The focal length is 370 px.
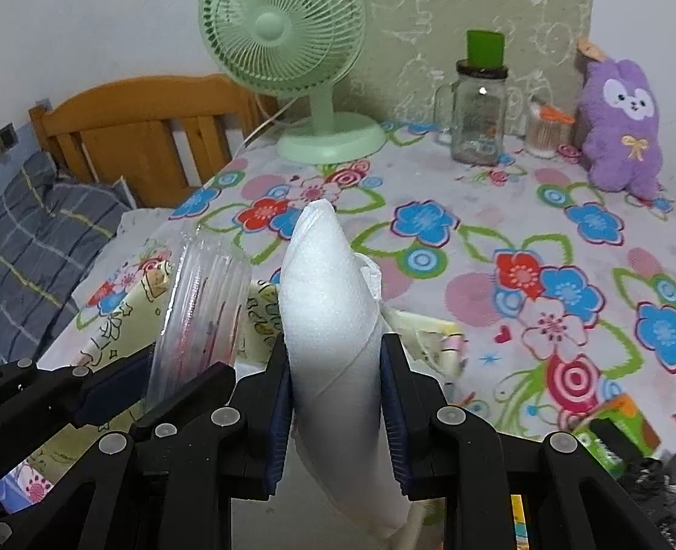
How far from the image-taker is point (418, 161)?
50.3cm

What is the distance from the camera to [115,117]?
0.772m

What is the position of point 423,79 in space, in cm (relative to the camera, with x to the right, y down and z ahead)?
(14.5, -32.6, 55.4)

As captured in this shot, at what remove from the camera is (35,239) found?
0.749 metres

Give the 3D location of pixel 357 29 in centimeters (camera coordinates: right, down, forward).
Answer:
(2.3, -28.5, 36.6)

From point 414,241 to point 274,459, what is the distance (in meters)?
0.324

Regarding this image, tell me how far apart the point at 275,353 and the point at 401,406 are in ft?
0.137

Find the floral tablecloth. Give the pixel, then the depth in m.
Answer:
(551,261), 0.335 m

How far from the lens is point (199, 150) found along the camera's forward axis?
30.40 inches

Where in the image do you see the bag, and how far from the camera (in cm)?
(201, 315), 13.5 cm

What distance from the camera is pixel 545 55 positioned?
0.448 m

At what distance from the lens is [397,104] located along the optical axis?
23.63 inches

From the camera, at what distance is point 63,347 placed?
12.04 inches

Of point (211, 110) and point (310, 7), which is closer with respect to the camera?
point (310, 7)

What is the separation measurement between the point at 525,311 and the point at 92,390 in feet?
1.027

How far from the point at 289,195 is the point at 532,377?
0.352 meters

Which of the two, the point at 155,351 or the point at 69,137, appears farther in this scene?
the point at 69,137

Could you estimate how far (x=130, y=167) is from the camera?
0.877 m

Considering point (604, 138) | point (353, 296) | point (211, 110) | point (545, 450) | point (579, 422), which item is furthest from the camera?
point (211, 110)

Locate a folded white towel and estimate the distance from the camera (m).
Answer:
(331, 315), 0.103 m
